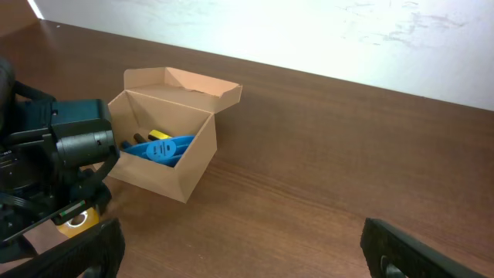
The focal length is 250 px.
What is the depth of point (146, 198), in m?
0.44
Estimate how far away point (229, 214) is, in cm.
42.3
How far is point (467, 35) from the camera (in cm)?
53.9
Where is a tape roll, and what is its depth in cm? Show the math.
Pixel: (86, 219)
Endpoints: (61, 233), (97, 213)
Size in the image = √((97 - 61)² + (233 - 213)²) = 41 px
Physical size ≈ 6.0 cm
Distance from the camera = focal length × physical size / size in the image = 250 × 6.0 / 41 = 36.6 cm
